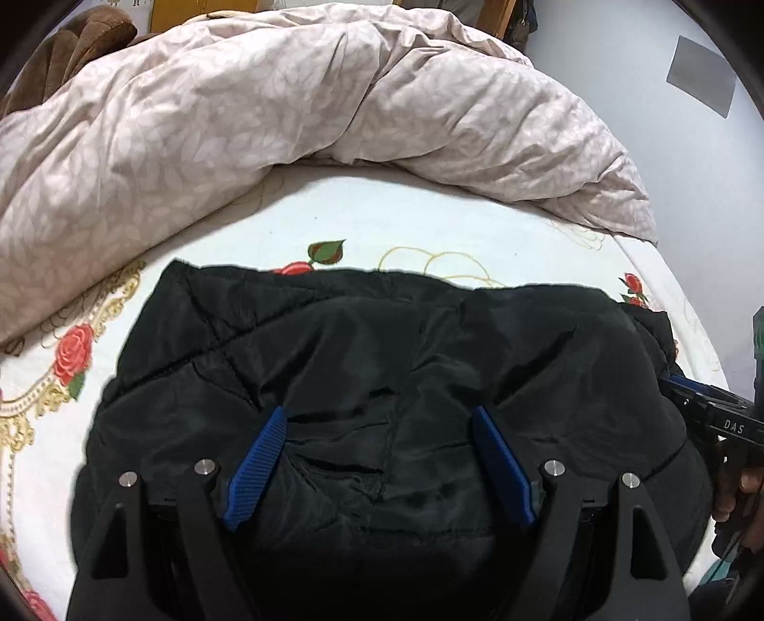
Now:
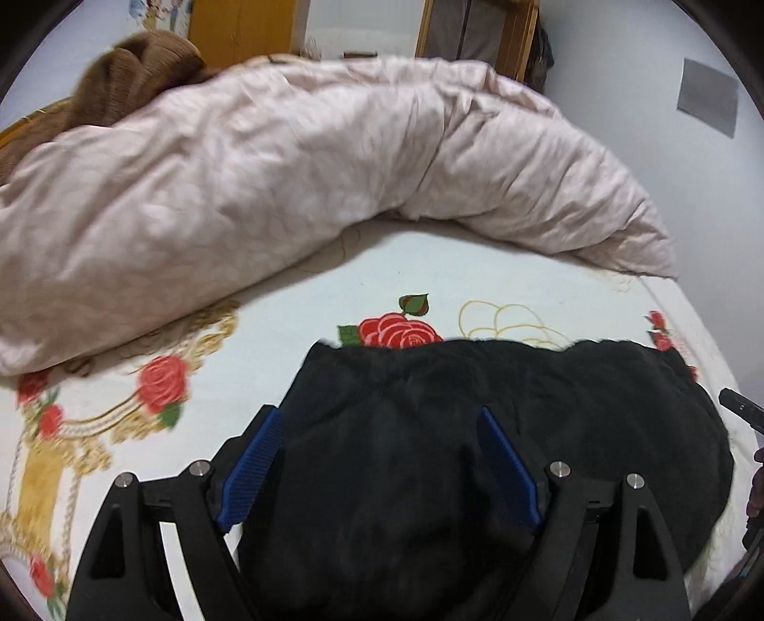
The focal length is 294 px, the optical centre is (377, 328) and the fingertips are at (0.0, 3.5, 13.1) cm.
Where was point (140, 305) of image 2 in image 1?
[50, 277]
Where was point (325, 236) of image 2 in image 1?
[234, 184]
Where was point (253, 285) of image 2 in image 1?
[160, 243]
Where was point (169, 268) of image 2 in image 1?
[70, 236]
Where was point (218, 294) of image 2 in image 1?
[125, 255]
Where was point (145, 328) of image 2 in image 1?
[62, 300]
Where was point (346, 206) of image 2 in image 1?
[253, 149]
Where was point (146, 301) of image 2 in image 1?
[55, 272]
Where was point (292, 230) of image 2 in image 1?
[190, 180]
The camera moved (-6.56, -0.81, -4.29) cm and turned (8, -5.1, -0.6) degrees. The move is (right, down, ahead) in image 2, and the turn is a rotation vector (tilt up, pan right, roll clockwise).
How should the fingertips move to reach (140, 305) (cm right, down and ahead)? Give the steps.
Same point in image 1: (50, 277)
Lens distortion: too large to triangulate
Estimated depth ≈ 21.0 cm
Right of the camera ≈ -22.5 cm
Down from the camera ≈ -2.2 cm
Offset = (right, down, depth) − fingertips = (-22.5, -2.2, 21.0) − (0.0, 3.5, 13.1) = (-22.5, -5.7, 7.9) cm
If I closed now, would that point be between the fingertips? no
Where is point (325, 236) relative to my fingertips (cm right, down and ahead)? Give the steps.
Same point in image 1: (234, 184)
Lens distortion: too large to triangulate
Estimated depth ≈ 33.0 cm
Right of the camera ≈ -6.1 cm
Down from the camera ≈ -10.8 cm
Offset = (right, down, depth) − fingertips = (-6.1, -10.8, 33.0) − (0.0, 3.5, 13.1) = (-6.1, -14.3, 19.9) cm
If I closed now, would that point be between the fingertips? no
